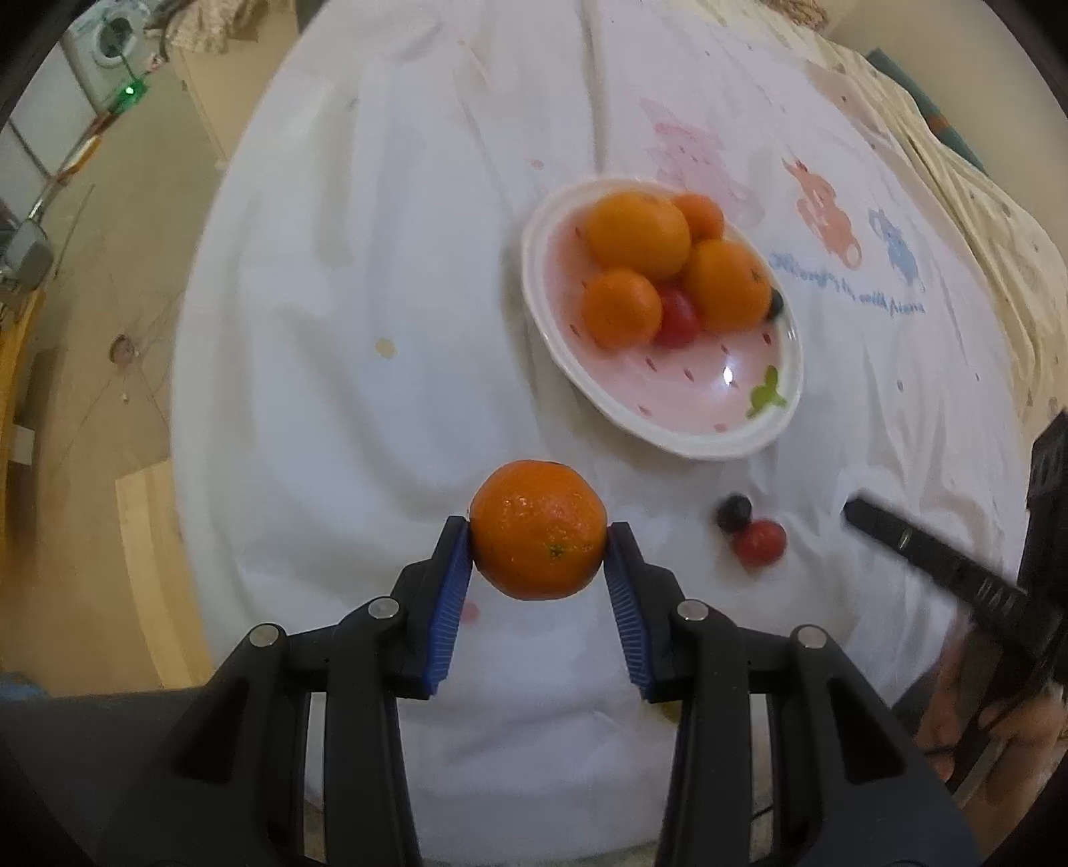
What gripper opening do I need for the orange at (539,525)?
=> 3.8 cm
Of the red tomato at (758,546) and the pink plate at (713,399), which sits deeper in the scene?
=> the pink plate
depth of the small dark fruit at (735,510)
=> 20.5 cm
